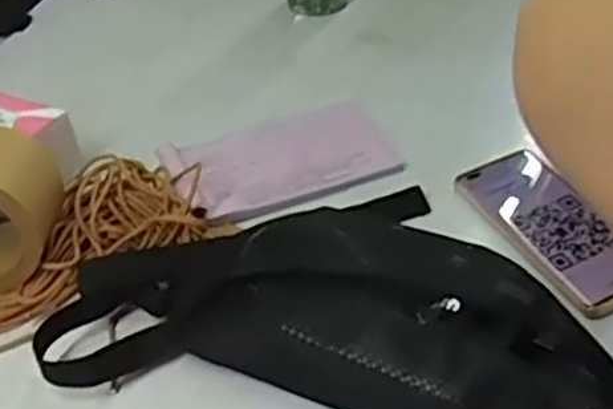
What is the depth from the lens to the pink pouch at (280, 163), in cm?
70.8
